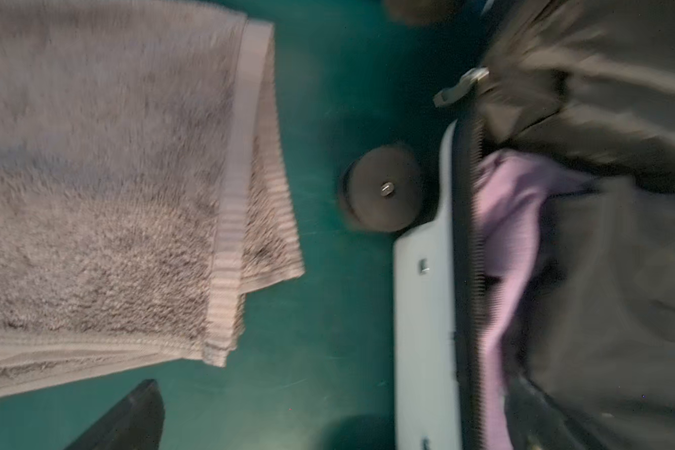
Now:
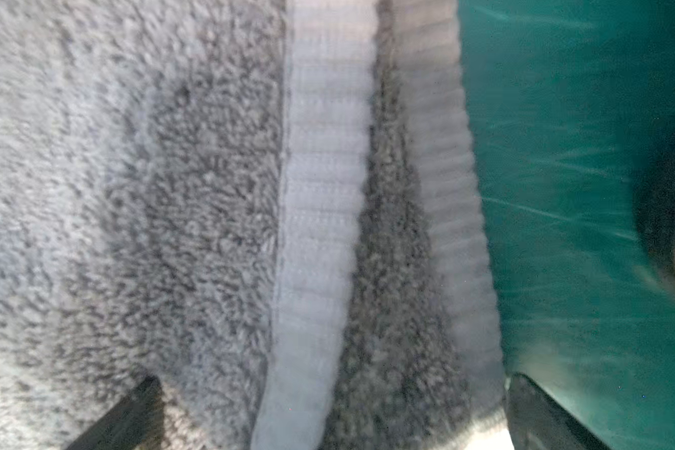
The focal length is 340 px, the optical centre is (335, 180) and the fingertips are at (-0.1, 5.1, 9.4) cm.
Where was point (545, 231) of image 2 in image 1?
[308, 199]
